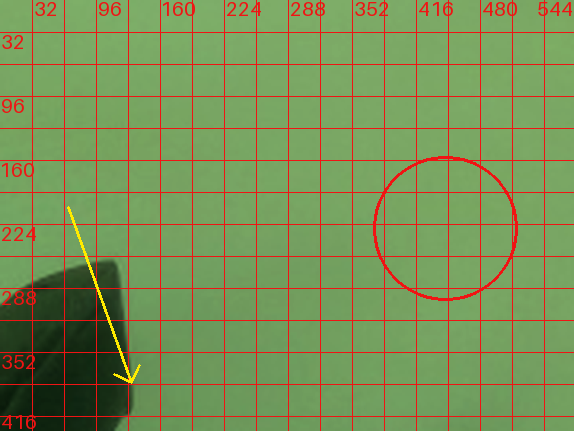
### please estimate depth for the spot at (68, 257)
19.6cm

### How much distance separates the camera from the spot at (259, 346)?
17.2cm

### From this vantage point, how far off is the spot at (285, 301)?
18.1cm

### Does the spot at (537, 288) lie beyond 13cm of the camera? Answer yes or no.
yes

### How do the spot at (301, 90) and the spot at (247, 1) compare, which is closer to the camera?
the spot at (301, 90)

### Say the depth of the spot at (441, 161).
22.0cm

